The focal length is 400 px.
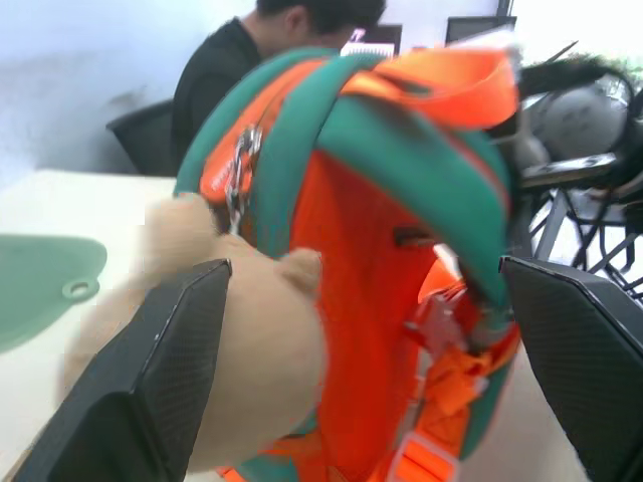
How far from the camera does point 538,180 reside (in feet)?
0.63

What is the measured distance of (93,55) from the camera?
84.1 centimetres

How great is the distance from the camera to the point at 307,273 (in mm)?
126

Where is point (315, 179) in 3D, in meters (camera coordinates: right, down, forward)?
(-0.002, -0.025, 0.157)

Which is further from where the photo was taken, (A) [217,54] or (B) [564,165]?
(A) [217,54]

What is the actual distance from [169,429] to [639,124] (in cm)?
24.5

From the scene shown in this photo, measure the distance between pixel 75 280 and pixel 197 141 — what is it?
36.7 centimetres

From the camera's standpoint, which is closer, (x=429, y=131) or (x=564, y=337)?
(x=564, y=337)

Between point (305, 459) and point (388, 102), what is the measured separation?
0.18 m

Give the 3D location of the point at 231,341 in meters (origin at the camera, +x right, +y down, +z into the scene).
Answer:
(-0.021, 0.024, 0.094)

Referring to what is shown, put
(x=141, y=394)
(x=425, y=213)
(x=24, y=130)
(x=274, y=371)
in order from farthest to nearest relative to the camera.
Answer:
(x=24, y=130), (x=425, y=213), (x=274, y=371), (x=141, y=394)

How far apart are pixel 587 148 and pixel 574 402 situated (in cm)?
17.8

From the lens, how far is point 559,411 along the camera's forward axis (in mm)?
76

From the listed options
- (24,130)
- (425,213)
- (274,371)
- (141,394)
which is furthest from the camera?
(24,130)

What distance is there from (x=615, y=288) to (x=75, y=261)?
567 mm

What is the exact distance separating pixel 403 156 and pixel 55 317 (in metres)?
0.43

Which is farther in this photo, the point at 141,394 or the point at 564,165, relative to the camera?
the point at 564,165

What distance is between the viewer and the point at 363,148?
15.2 cm

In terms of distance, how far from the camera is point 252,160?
16.4 centimetres

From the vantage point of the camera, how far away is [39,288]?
455mm

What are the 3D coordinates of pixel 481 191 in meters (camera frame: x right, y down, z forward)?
(0.065, -0.021, 0.159)

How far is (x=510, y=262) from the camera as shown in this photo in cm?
9.9

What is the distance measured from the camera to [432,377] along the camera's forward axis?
0.679 ft
